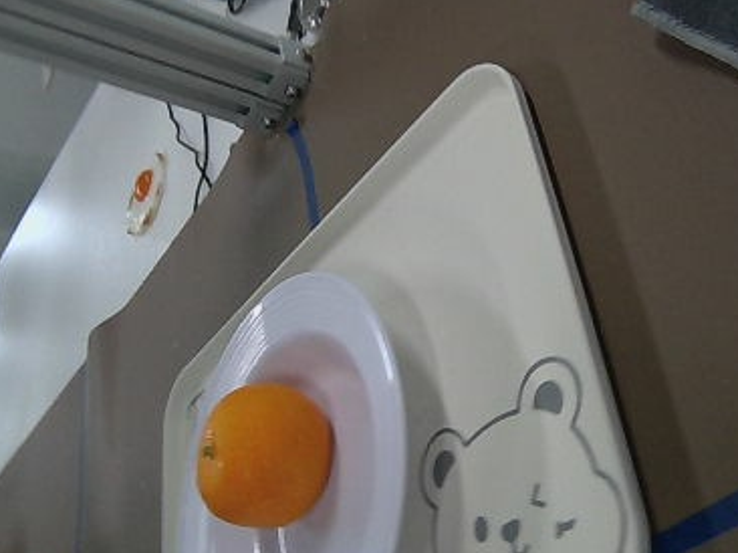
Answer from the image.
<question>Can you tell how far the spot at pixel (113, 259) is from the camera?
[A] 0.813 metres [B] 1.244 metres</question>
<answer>[B]</answer>
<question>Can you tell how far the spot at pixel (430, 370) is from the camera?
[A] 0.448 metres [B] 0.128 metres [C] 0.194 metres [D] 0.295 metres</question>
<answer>[A]</answer>
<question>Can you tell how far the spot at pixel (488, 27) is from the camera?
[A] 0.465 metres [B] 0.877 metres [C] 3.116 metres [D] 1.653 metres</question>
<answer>[A]</answer>
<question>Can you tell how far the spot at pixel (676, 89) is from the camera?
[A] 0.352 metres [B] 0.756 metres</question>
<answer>[A]</answer>
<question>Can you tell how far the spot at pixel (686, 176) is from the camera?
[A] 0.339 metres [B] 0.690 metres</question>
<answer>[A]</answer>
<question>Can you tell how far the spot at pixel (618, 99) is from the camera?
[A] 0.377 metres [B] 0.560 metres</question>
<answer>[A]</answer>
